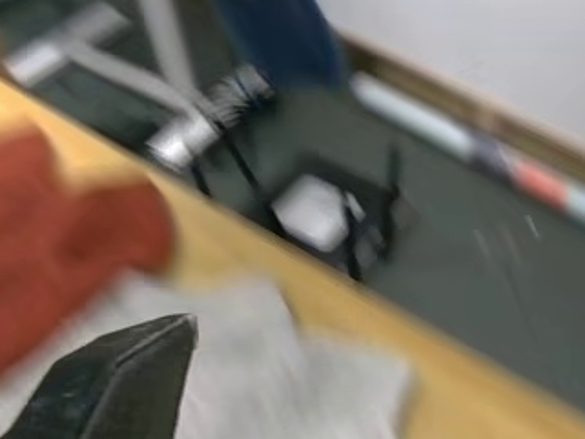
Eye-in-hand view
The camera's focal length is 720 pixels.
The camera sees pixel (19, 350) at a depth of 11.4 in.
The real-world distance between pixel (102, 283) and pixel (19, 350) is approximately 1.6 in.
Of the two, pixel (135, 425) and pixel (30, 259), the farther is pixel (30, 259).
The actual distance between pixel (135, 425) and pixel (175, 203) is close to 10.4 in.
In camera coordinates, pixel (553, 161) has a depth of 44.1 in.
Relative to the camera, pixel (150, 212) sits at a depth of 13.0 in.
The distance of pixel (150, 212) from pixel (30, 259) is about 2.1 in.
